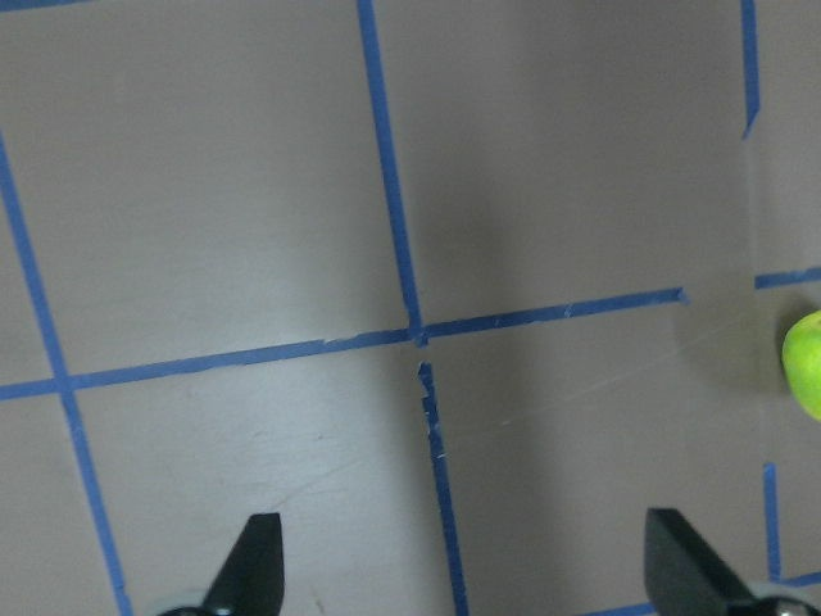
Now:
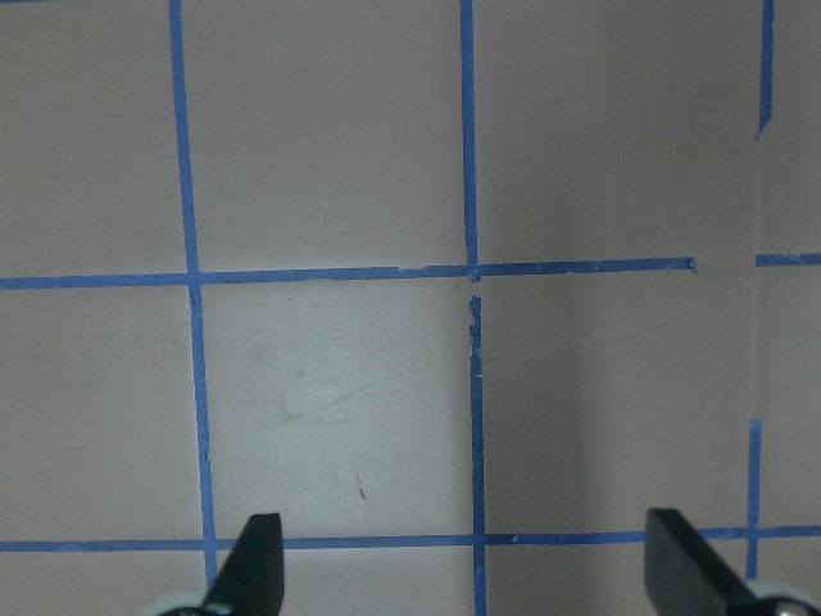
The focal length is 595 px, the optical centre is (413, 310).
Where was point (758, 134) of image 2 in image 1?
[745, 130]
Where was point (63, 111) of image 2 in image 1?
out of view
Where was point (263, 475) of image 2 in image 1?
hidden
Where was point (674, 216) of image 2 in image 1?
[653, 240]
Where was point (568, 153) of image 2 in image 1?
[519, 177]
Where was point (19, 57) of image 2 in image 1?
out of view
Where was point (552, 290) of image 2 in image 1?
[517, 345]
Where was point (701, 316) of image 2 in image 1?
[696, 355]
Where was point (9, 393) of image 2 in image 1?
out of view
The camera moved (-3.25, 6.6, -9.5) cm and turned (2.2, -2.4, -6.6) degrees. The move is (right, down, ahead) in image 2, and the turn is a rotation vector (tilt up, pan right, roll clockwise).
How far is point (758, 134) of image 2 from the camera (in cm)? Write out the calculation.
In image 1: (745, 130)
Lens distortion: small
Without the rotation = (745, 130) rotated by (-2.2, 2.4, 6.6) degrees = (793, 192)
Shift in y = 192 - 134 = 58 px
Pixels from centre = 192 - 310 = -118 px
Depth = (focal length * move down - pixels from centre * move ahead) / shift = (595 * 6.6 - (-118) * (-9.5)) / 58 = (3927 - 1121) / 58 = 2806 / 58 = 48.4 cm
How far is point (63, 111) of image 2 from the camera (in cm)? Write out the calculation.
In image 1: out of view, so can't triangulate
Depth by eye ≈ 49.7 cm
